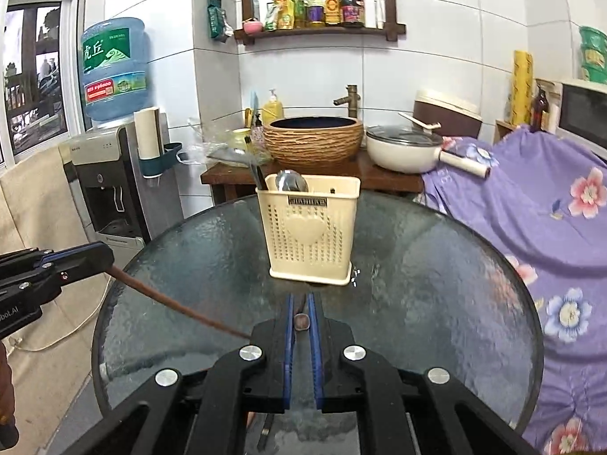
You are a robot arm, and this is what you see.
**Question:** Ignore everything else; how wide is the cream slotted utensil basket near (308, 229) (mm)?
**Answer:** ~135 millimeters

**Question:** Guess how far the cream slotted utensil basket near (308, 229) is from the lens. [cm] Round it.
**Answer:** ~40 centimeters

